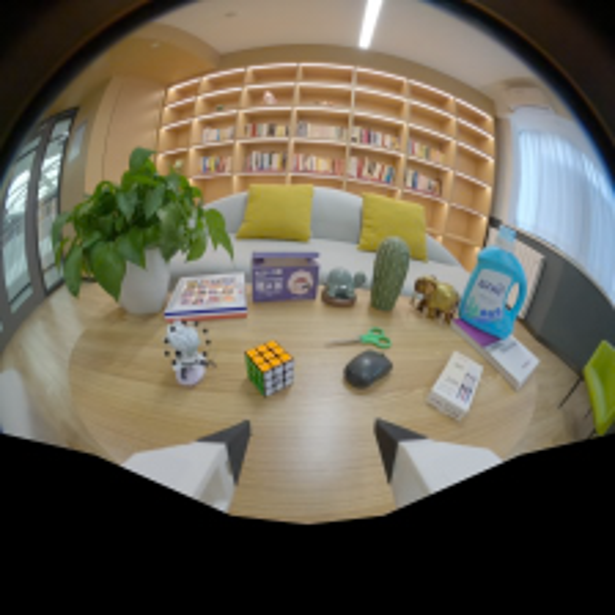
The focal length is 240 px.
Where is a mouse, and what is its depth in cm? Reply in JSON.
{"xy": [366, 369], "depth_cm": 36.2}
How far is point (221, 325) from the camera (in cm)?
48.1
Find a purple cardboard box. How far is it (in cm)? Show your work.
Location: (275, 275)
Opposite edges: (253, 277), (317, 277)
Apparent size = 317 - 253 = 64 px
Actual size: about 15.1 cm
Distance from the camera = focal length * actual size / apparent size = 240 * 15.1 / 64 = 56.6 cm
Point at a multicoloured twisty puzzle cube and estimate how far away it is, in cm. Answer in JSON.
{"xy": [270, 366], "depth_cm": 32.2}
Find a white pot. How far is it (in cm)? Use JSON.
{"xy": [144, 292], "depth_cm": 44.4}
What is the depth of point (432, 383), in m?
0.373
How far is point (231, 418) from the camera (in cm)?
29.4
